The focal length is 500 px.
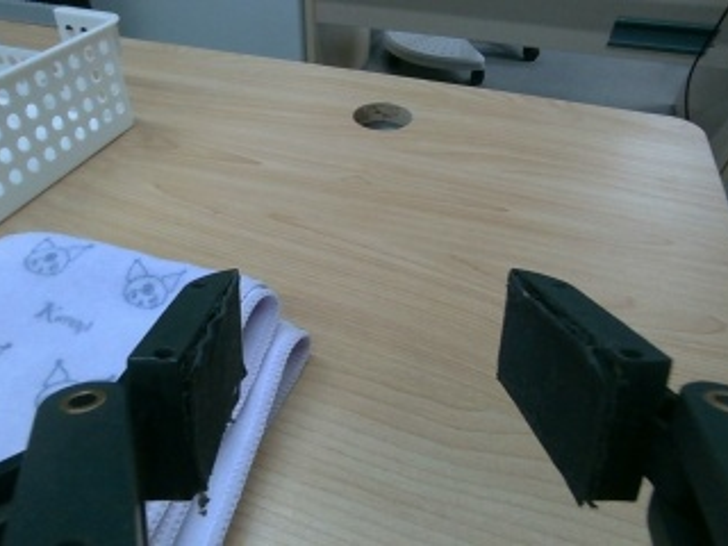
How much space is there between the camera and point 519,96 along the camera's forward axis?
17.56 inches

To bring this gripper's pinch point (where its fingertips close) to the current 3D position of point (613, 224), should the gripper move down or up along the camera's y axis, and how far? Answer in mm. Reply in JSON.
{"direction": "up", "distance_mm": 37}

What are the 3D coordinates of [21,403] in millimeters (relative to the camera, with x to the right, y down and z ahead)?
(-133, 51, 182)

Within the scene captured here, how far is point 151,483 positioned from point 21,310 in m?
0.186

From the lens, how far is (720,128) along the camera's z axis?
1.333m

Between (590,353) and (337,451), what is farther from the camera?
(337,451)

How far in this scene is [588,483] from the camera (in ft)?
0.245

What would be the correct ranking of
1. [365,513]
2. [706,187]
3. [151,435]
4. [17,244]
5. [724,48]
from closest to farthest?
[151,435]
[365,513]
[17,244]
[706,187]
[724,48]

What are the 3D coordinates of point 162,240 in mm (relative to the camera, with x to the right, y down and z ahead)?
(-122, -20, 292)

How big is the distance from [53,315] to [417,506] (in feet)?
0.575

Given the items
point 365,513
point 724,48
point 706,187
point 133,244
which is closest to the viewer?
point 365,513

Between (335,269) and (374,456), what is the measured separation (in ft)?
0.364

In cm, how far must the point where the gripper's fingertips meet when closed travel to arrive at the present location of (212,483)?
10.7

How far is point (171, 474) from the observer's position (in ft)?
0.230

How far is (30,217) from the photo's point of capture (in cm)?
30.4

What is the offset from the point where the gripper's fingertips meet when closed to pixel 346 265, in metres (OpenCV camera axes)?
(-0.011, -0.011, 0.170)

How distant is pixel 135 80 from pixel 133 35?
1266mm

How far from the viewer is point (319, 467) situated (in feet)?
0.644

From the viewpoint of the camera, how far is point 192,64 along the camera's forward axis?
0.488 metres

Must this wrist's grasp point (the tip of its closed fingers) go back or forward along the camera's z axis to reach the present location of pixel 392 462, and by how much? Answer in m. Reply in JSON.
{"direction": "forward", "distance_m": 0.087}

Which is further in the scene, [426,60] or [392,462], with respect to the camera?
[426,60]

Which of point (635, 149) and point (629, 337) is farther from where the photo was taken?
point (635, 149)

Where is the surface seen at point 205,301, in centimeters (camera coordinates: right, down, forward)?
(-2.7, 0.5, 8.4)

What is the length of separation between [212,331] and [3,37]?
66.1cm

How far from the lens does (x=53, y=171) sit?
12.72 inches

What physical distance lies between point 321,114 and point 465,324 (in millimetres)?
242

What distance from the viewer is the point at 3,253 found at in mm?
229
